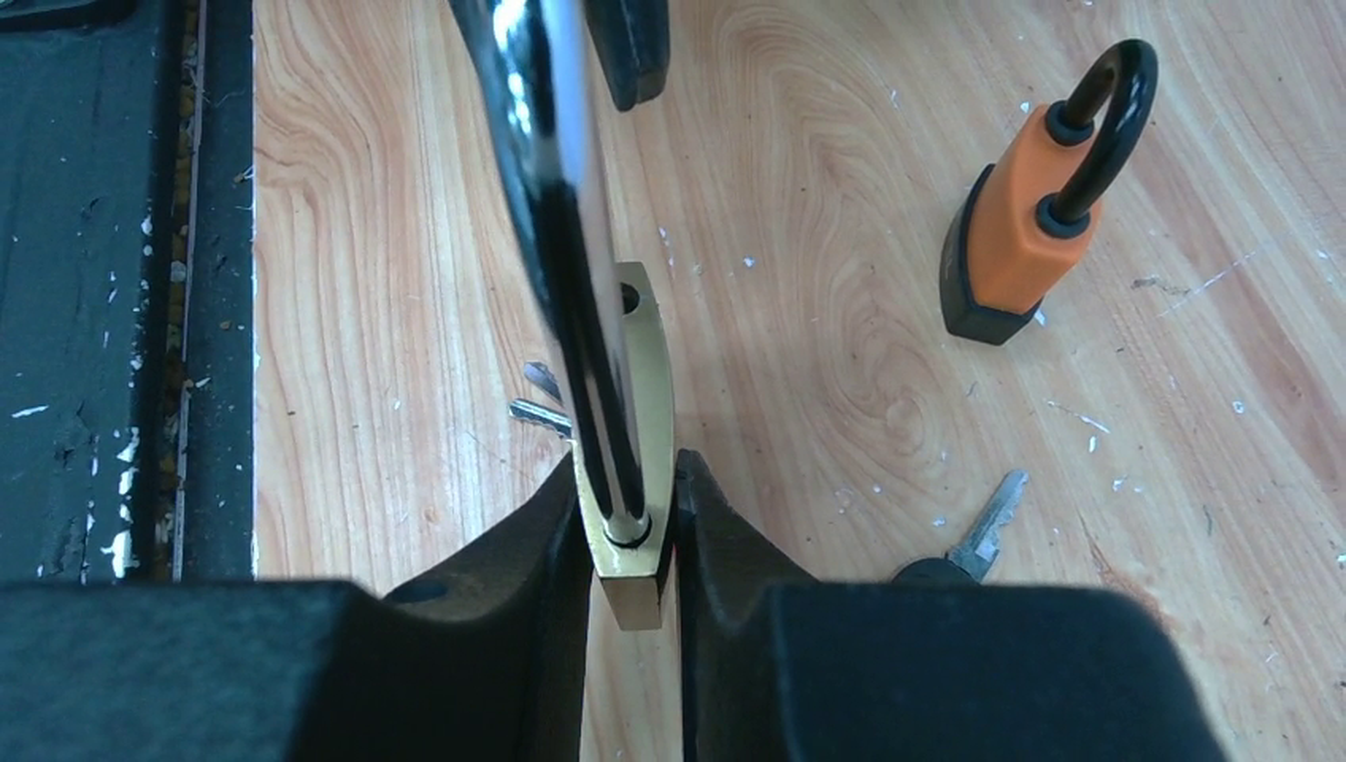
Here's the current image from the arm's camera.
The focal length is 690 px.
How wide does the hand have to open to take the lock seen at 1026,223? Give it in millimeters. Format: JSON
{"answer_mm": 25}
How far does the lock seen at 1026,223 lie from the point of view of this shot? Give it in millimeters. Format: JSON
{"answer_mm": 148}
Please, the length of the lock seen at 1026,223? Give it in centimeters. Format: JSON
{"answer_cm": 7.3}
